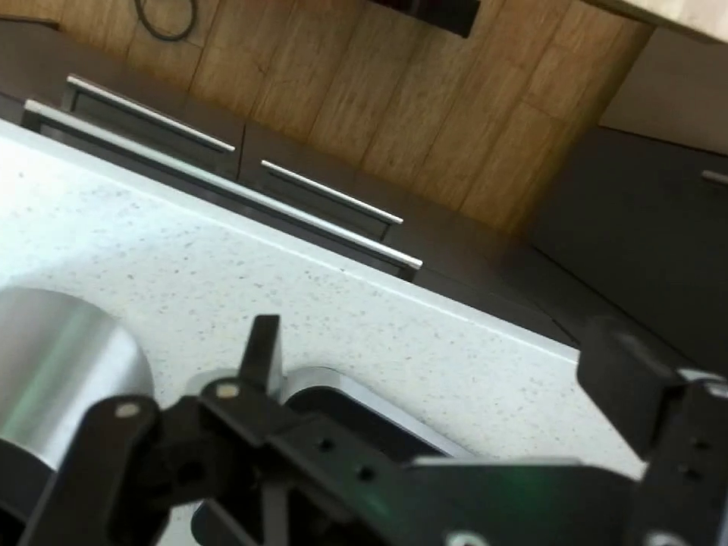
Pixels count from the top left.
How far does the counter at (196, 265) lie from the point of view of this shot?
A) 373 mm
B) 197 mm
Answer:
A
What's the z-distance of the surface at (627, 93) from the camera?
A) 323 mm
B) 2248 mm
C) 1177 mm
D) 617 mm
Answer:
C
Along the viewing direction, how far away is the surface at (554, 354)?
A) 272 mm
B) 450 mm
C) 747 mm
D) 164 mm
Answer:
B
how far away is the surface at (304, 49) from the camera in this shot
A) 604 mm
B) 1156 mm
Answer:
B
